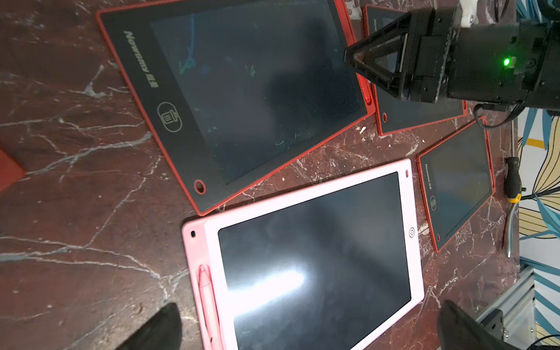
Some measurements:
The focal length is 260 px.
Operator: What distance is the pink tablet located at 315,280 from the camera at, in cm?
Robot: 26.2 centimetres
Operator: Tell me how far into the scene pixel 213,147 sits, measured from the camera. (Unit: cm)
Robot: 21.1 centimetres
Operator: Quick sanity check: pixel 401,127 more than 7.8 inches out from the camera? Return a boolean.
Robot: True
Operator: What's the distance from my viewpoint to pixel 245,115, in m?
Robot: 0.223 metres
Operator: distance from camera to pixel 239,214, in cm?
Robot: 22.3 centimetres
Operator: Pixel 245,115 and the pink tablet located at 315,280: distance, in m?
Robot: 0.165 metres
